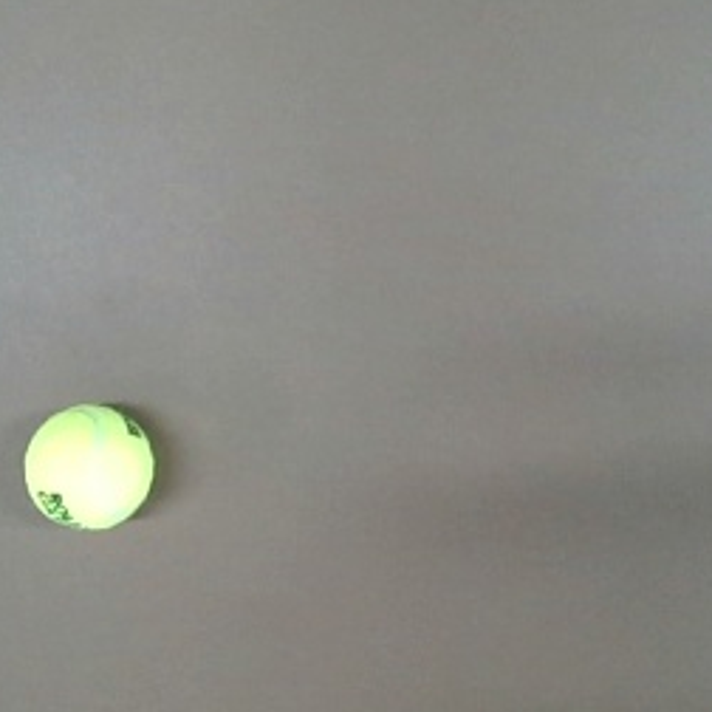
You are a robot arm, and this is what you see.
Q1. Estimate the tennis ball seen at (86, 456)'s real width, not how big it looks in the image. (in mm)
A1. 68 millimeters wide.

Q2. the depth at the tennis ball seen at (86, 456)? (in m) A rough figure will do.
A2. The tennis ball seen at (86, 456) sits about 0.58 meters away.

